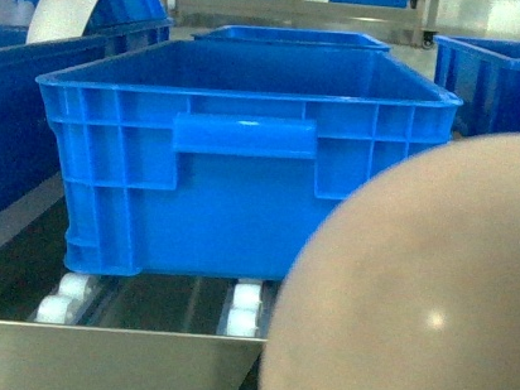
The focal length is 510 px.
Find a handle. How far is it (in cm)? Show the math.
Position in the image: (220, 135)
Edges: (174, 132), (316, 140)
Size in the image = √((316 - 174)² + (140 - 132)²) = 142 px
True size ≈ 10.1 cm
Depth = focal length · true size / size in the image = 510 · 10.1 / 142 = 36.3 cm
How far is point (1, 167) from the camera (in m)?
0.49
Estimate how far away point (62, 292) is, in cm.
41.1
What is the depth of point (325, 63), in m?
0.76
